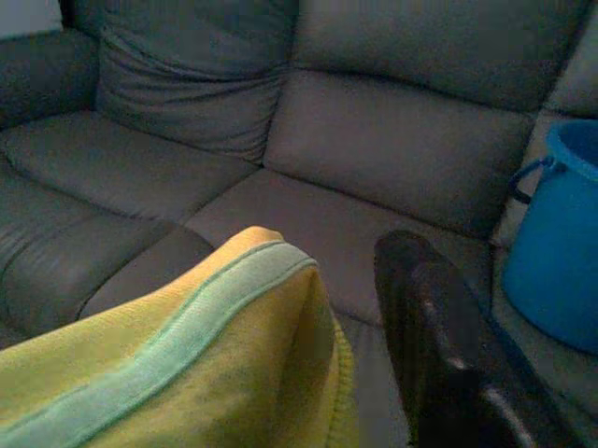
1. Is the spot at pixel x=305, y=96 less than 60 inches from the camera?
Yep.
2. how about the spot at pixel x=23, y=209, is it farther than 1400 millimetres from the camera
Nope.
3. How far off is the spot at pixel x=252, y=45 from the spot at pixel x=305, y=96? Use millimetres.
~159 millimetres.
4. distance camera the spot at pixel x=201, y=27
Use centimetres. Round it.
~81 centimetres.
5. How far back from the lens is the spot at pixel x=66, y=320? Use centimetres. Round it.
~53 centimetres.
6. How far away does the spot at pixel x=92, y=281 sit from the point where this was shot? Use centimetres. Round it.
~54 centimetres.
